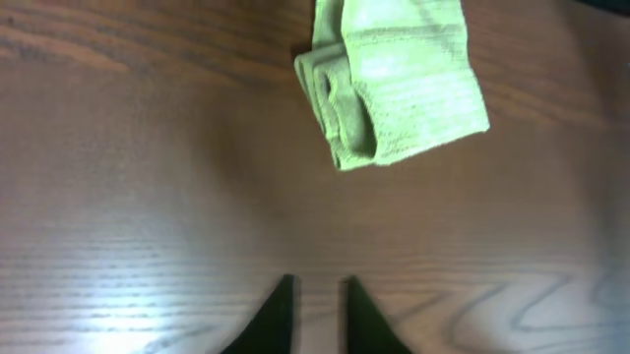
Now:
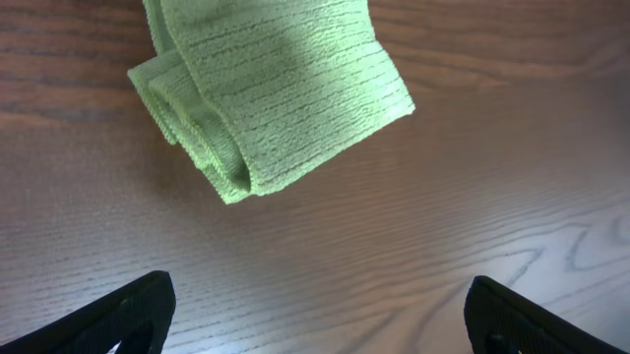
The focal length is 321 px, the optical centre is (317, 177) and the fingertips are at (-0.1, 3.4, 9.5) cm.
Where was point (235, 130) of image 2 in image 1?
[372, 111]
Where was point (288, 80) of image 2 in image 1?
[409, 85]
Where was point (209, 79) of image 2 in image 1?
[361, 72]
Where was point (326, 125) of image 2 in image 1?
[428, 124]
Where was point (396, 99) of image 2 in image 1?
[478, 116]
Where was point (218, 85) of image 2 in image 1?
[366, 78]
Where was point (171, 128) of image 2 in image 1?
[319, 102]
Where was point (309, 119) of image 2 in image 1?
[417, 116]
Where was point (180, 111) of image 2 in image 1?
[333, 91]
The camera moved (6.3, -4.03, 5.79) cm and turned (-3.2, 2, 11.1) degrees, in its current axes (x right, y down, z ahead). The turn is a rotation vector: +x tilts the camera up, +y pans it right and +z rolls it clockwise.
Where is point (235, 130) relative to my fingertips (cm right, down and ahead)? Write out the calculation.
In image 1: (372, 111)
Lens distortion: small
Without the rotation = (372, 111) rotated by (3.2, -2, -11.1) degrees = (346, 84)
Parallax in x = 346 − 235 = 111 px
Pixels from centre = 346 − 317 = 29 px
Depth = (focal length × move right − pixels from centre × move ahead) / parallax = (321 × 6.3 − 29 × 5.79) / 111 = (2022.3 − 167.91) / 111 = 1854.39 / 111 = 16.7 cm
Right of the camera = (x − centre x) × depth / focal length = (235 − 317) × 16.7 / 321 = -4.3 cm
Down from the camera = (y − centre y) × depth / focal length = (130 − 177) × 16.7 / 321 = -2.4 cm
Offset = (right, down, depth) − fingertips = (-4.3, -2.4, 16.7) − (-0.1, 3.4, 9.5) = (-4.2, -5.8, 7.2) cm
Would the fingertips close on that exact spot? no
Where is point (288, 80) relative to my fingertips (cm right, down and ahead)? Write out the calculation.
In image 1: (409, 85)
Lens distortion: small
Without the rotation = (409, 85) rotated by (3.2, -2, -11.1) degrees = (377, 51)
Parallax in x = 377 − 288 = 89 px
Pixels from centre = 377 − 317 = 60 px
Depth = (focal length × move right − pixels from centre × move ahead) / parallax = (321 × 6.3 − 60 × 5.79) / 89 = (2022.3 − 347.4) / 89 = 1674.9 / 89 = 18.8 cm
Right of the camera = (x − centre x) × depth / focal length = (288 − 317) × 18.8 / 321 = -1.7 cm
Down from the camera = (y − centre y) × depth / focal length = (80 − 177) × 18.8 / 321 = -5.7 cm
Offset = (right, down, depth) − fingertips = (-1.7, -5.7, 18.8) − (-0.1, 3.4, 9.5) = (-1.6, -9.1, 9.3) cm
Would the fingertips close on that exact spot? no
